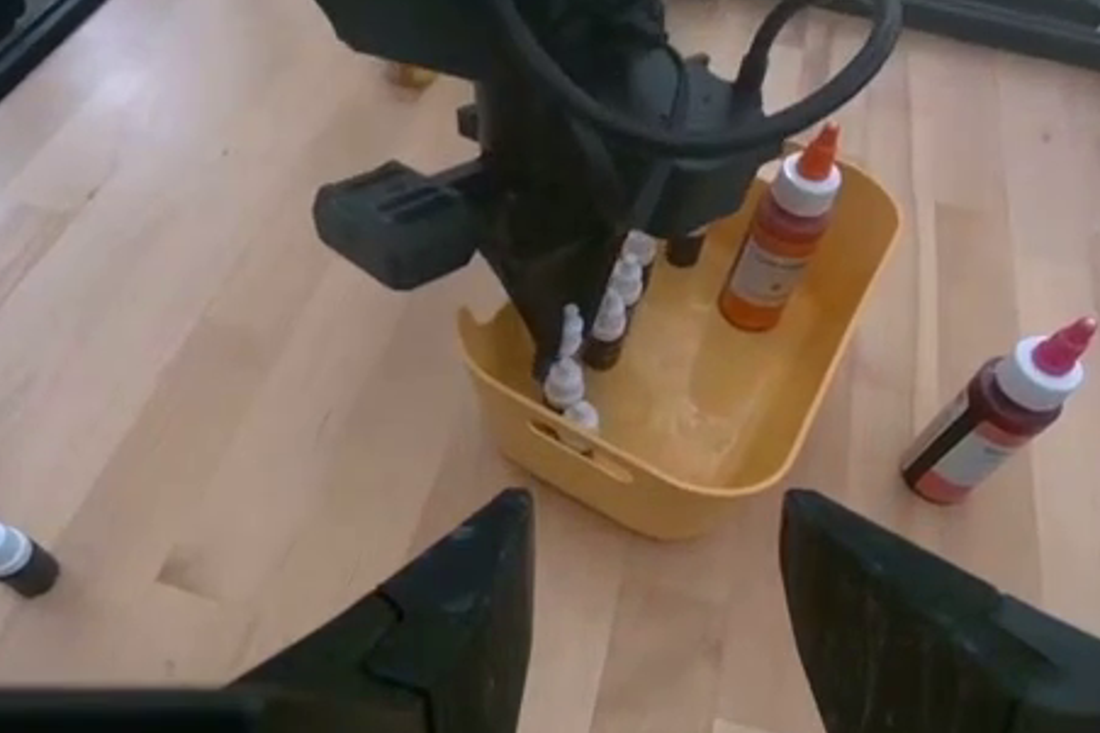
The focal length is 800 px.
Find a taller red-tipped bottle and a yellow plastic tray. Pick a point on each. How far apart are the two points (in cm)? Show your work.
Taller red-tipped bottle: pixel (1003, 407), depth ≈ 32.0 cm
Yellow plastic tray: pixel (706, 395), depth ≈ 39.4 cm
Difference in the image plane ≈ 10.8 cm
Depth difference = 39.4 - 32.0 = 7.4 cm
Total distance = sqrt(difference in the image plane^2 + depth difference^2) = sqrt(10.8^2 + 7.4^2) = 13.1 cm
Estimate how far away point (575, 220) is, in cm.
28.9
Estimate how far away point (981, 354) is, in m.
0.434
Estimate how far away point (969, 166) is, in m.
0.522
